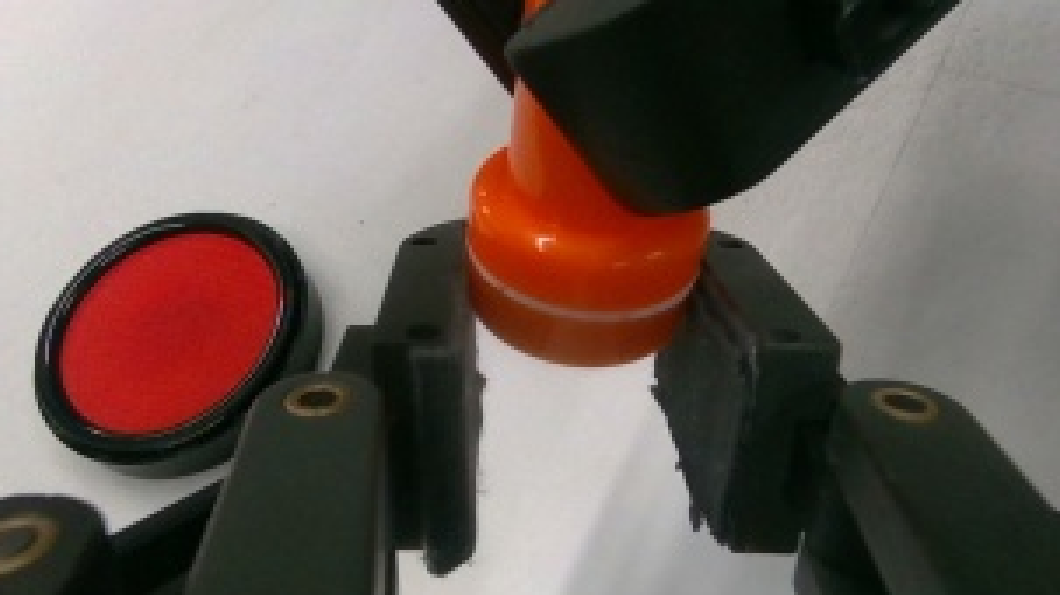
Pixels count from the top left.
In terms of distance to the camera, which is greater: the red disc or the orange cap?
the red disc
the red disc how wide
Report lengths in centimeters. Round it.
6 centimetres
